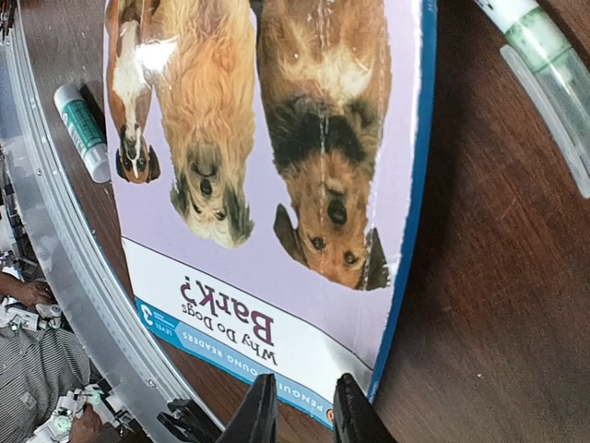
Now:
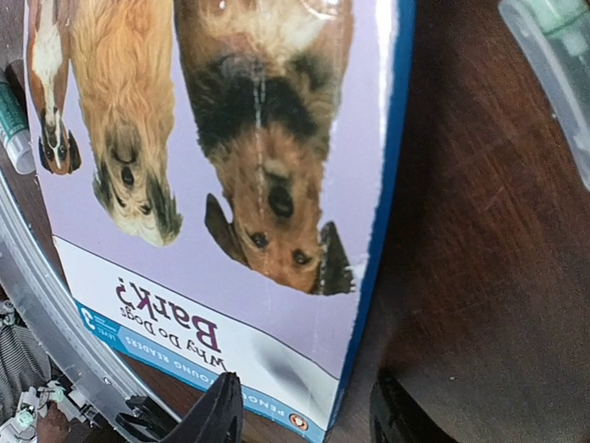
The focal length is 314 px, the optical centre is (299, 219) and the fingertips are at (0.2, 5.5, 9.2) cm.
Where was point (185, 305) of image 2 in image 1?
[246, 301]
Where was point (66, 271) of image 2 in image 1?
[131, 272]
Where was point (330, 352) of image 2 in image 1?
[368, 343]
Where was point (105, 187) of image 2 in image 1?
[183, 196]
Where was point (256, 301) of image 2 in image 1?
[311, 297]
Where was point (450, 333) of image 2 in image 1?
[476, 330]
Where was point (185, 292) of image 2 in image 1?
[248, 288]
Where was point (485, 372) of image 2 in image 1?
[508, 369]
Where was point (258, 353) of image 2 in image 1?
[307, 346]
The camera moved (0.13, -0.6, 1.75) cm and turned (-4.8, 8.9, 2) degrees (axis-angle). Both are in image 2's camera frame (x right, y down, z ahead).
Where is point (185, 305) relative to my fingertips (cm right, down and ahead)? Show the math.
Same point in image 1: (246, 301)
Lens distortion: too large to triangulate
Depth by eye: about 10.4 cm
Right of the camera: about -4.1 cm
Down from the camera: about 3.1 cm
Offset = (right, down, depth) - fingertips = (-4.1, 3.1, 10.4) - (0.2, 5.5, 9.2) = (-4.3, -2.4, 1.2) cm
Between the fingers? no
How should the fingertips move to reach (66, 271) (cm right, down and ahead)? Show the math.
Same point in image 1: (131, 272)
Lens distortion: too large to triangulate
Depth by eye: about 13.8 cm
Right of the camera: about -12.8 cm
Down from the camera: about 2.9 cm
Offset = (right, down, depth) - fingertips = (-12.8, 2.9, 13.8) - (0.2, 5.5, 9.2) = (-13.0, -2.6, 4.6) cm
Between the fingers? no
